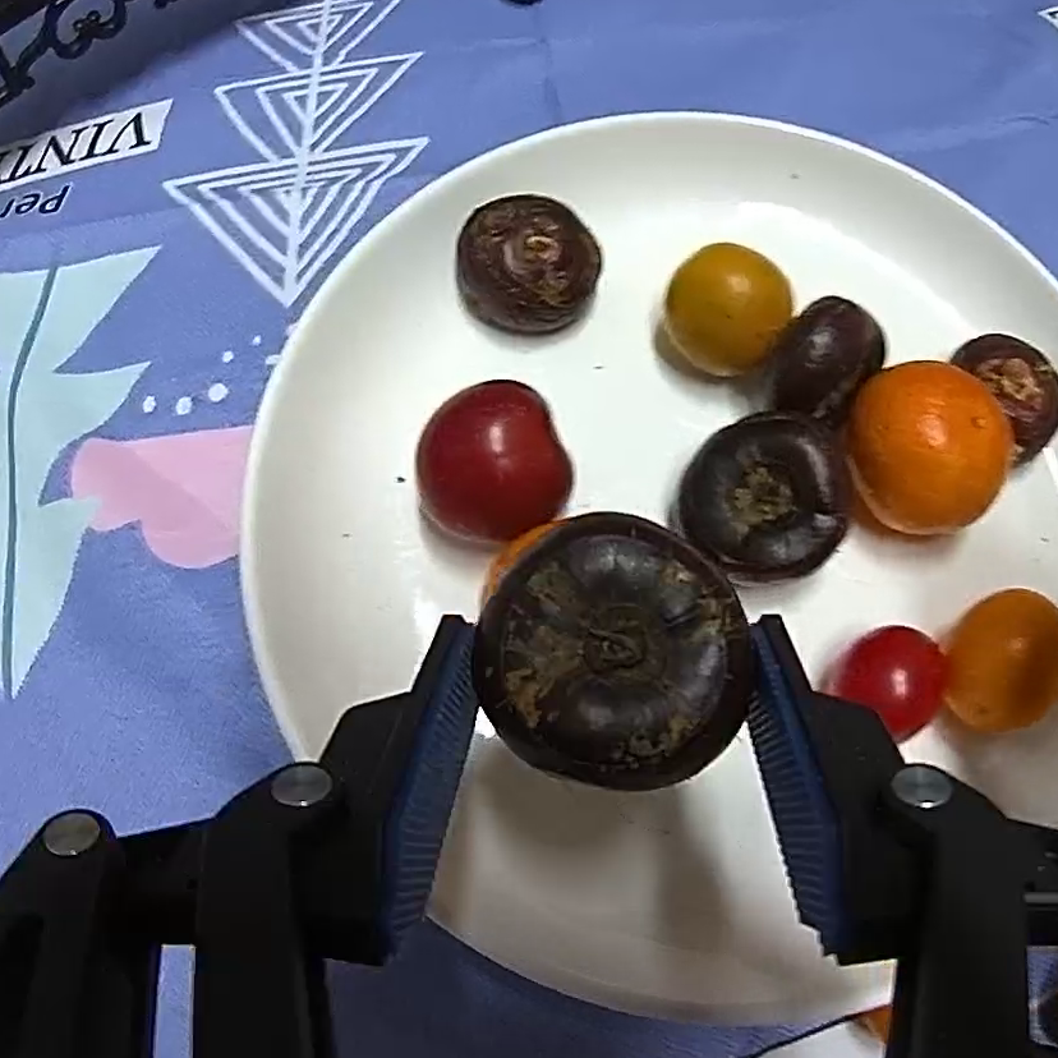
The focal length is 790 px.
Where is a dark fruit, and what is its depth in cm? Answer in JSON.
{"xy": [615, 656], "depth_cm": 10.5}
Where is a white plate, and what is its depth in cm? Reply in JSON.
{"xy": [657, 904], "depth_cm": 15.8}
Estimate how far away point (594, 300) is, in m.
0.24
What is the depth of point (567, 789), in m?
0.17
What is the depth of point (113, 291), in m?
0.24
